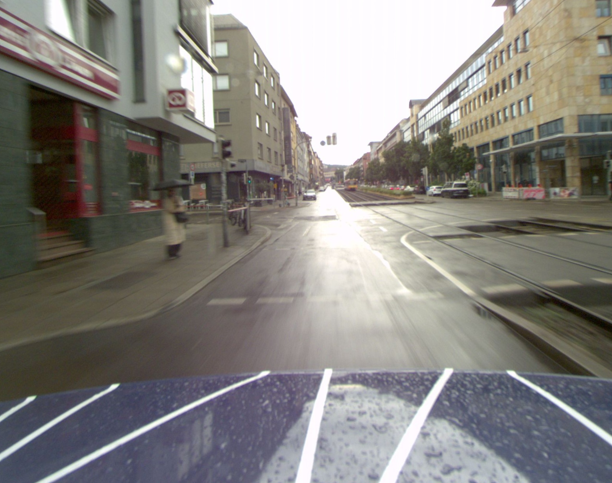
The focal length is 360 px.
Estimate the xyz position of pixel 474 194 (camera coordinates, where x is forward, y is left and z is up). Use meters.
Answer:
(39.27, -19.56, 5.39)

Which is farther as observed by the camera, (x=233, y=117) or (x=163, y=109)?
(x=233, y=117)

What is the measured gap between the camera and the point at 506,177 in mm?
39568

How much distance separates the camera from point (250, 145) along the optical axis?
32422 millimetres

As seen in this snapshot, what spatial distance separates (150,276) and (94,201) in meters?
4.05

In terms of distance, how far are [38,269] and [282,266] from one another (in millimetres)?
4867

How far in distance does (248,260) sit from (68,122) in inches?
266

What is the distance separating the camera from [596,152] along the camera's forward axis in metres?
27.5

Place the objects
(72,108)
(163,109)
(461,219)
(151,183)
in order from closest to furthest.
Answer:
(72,108)
(163,109)
(151,183)
(461,219)

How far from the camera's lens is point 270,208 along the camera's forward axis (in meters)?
32.1

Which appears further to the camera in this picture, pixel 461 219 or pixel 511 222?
pixel 461 219

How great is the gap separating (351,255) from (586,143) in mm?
30309

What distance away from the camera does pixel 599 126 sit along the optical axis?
27.2 m

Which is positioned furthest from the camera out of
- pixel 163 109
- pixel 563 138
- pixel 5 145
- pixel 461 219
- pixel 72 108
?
pixel 563 138

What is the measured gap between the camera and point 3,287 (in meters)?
6.93

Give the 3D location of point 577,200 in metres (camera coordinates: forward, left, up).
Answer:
(26.41, -21.44, 3.19)

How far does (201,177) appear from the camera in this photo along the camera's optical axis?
33.7 meters

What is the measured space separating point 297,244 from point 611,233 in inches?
366

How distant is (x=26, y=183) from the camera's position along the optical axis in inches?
305

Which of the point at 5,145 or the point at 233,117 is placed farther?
the point at 233,117

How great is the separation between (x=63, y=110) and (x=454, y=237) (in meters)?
11.3

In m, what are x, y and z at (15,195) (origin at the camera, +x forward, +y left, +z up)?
(7.25, 5.58, 0.94)

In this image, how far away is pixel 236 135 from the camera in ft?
106
